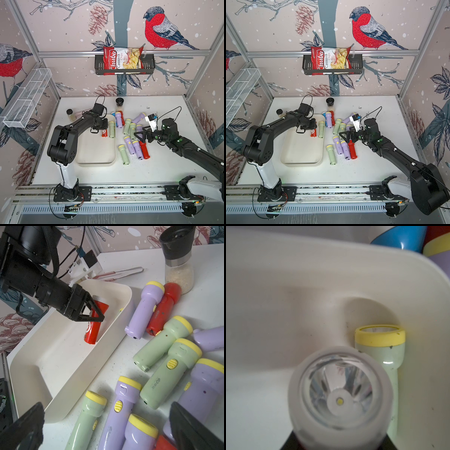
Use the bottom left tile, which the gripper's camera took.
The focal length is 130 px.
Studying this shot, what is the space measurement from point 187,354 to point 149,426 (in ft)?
0.388

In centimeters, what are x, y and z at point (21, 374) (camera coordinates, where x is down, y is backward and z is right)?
(9.9, -35.7, -26.5)

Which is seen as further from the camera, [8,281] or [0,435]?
[8,281]

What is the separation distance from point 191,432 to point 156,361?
18.2cm

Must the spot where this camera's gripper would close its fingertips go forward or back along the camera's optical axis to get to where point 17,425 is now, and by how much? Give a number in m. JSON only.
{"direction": "back", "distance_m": 0.026}

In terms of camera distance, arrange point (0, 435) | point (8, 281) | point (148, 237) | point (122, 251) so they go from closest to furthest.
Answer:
point (0, 435) → point (8, 281) → point (148, 237) → point (122, 251)

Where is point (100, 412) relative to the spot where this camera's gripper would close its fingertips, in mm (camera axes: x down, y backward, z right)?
(81, -143, -19)

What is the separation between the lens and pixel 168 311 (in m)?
0.284

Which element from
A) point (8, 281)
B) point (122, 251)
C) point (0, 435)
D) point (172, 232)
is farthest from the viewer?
point (122, 251)

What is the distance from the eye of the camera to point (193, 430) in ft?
0.237

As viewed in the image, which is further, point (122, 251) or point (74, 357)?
point (122, 251)

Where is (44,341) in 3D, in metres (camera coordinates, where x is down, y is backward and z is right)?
(0.010, -0.416, -0.228)

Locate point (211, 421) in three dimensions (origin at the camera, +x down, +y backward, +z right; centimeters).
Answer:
(11.4, -19.0, 14.4)

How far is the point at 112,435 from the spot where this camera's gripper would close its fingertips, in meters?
0.140

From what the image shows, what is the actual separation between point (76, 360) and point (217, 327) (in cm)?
32.8

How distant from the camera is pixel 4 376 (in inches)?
19.34

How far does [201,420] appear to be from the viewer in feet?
0.563

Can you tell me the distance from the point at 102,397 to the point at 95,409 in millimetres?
24

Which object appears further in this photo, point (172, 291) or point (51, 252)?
point (172, 291)

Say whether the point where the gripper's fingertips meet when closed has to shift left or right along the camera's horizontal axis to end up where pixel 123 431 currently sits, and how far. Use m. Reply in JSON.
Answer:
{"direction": "right", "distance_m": 0.022}

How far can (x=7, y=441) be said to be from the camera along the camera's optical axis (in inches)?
2.38

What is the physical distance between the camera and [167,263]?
283 millimetres

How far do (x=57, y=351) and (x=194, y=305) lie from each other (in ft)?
1.345

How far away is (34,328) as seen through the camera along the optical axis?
0.584m

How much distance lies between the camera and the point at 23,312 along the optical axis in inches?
24.32

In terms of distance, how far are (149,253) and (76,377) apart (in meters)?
0.494

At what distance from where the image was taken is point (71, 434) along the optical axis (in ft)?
0.751
